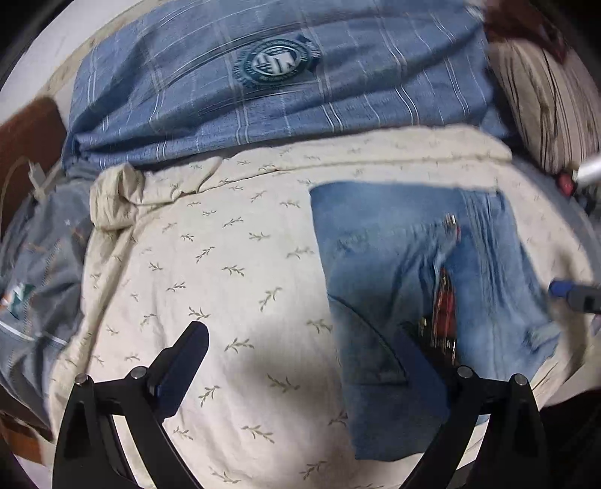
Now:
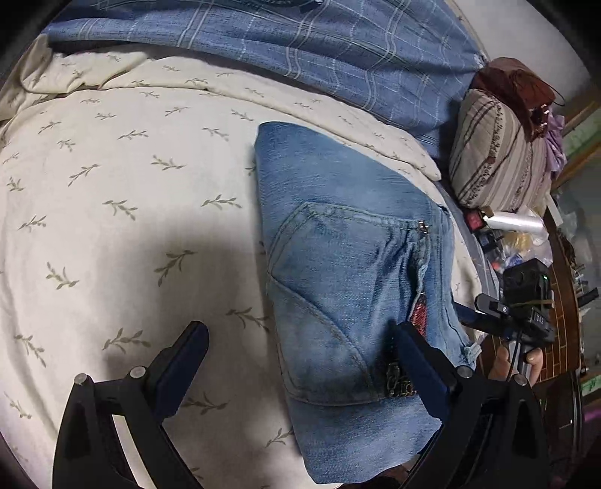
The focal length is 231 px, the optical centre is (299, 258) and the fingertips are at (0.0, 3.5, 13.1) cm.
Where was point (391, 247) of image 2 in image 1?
[416, 249]
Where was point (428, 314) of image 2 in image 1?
[459, 302]
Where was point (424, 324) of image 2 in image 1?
[451, 312]
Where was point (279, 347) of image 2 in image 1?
[335, 343]
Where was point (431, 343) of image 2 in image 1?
[463, 333]
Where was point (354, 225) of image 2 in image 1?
[377, 242]
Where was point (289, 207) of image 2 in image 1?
[330, 244]
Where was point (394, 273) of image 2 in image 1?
[413, 271]
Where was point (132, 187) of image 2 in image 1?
[239, 256]
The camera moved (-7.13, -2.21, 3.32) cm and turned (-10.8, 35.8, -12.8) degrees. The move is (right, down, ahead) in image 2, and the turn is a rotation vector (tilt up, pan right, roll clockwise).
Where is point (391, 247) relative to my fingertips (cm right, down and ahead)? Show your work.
Same point in image 1: (416, 249)
Lens distortion: small
Without the rotation = (416, 249) rotated by (10.8, -35.8, 12.8) degrees = (268, 215)
Parallax in x = 268 - 391 = -123 px
Pixels from centre = 268 - 299 = -31 px
Depth = (focal length * move right - pixels from centre * move ahead) / parallax = (231 * (-7.13) - (-31) * 3.32) / (-123) = (-1647.03 - (-102.92)) / (-123) = -1544.11 / (-123) = 12.6 cm
Right of the camera ~ 5.3 cm
Down from the camera ~ -0.7 cm
Offset = (right, down, depth) - fingertips = (5.3, -0.7, 12.6) - (0.0, 3.5, 13.1) = (5.3, -4.2, -0.5) cm
Between the fingers? no
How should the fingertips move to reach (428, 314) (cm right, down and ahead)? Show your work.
Same point in image 1: (459, 302)
Lens distortion: significant, but it mostly cancels in the depth
Without the rotation = (459, 302) rotated by (10.8, -35.8, 12.8) degrees = (288, 267)
Parallax in x = 288 - 428 = -140 px
Pixels from centre = 288 - 299 = -11 px
Depth = (focal length * move right - pixels from centre * move ahead) / parallax = (231 * (-7.13) - (-11) * 3.32) / (-140) = (-1647.03 - (-36.52)) / (-140) = -1610.51 / (-140) = 11.5 cm
Right of the camera ~ 7.4 cm
Down from the camera ~ 3.2 cm
Offset = (right, down, depth) - fingertips = (7.4, 3.2, 11.5) - (0.0, 3.5, 13.1) = (7.4, -0.3, -1.6) cm
Between the fingers? no
